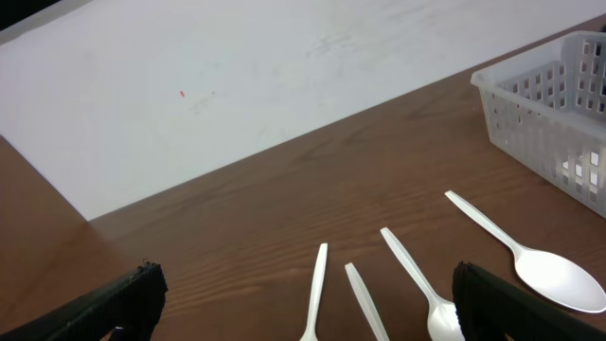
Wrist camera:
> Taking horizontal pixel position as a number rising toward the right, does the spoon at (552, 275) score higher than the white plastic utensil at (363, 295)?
yes
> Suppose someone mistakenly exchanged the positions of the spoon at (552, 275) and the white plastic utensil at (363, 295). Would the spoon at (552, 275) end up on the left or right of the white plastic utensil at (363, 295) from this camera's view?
left
